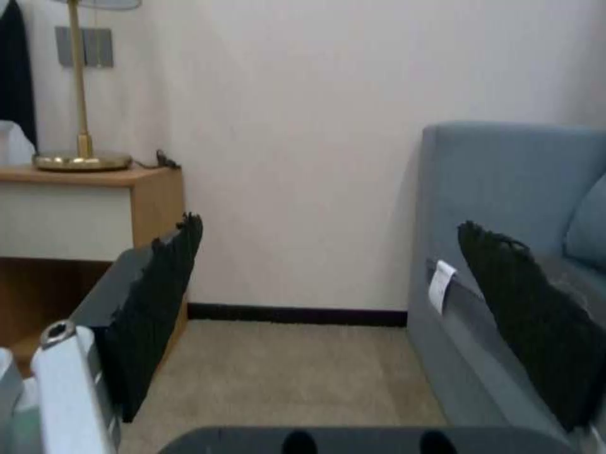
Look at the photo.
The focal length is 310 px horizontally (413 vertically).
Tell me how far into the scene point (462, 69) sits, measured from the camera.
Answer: About 1.032 metres
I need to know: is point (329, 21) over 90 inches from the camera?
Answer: No
